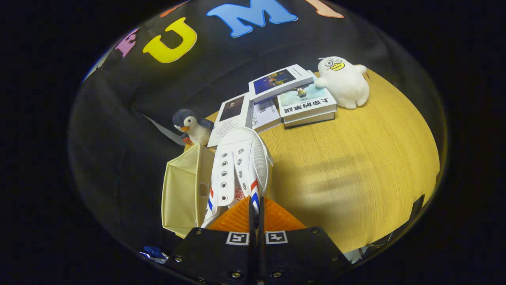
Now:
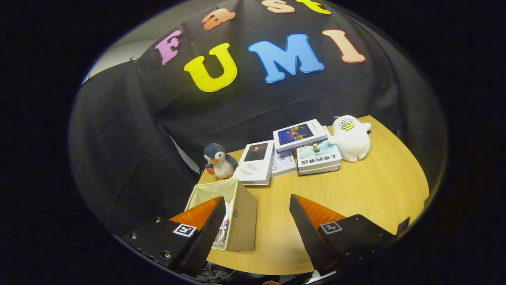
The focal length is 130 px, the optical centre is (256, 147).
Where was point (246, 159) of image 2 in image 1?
[221, 118]
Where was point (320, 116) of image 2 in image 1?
[303, 64]
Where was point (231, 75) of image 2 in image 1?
[191, 40]
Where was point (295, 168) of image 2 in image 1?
[279, 119]
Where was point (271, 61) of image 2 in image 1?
[235, 18]
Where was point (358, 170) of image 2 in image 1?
[359, 118]
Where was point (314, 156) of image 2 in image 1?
[299, 101]
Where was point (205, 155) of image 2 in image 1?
[175, 125]
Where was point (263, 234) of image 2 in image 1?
hidden
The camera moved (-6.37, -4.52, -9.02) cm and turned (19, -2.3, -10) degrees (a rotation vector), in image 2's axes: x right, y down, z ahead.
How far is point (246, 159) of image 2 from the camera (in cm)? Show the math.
Same point in image 1: (221, 118)
Lens distortion: too large to triangulate
Depth by eye ≈ 63.8 cm
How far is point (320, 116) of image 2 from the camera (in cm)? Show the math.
Same point in image 1: (303, 64)
Lens distortion: too large to triangulate
Depth by eye ≈ 75.3 cm
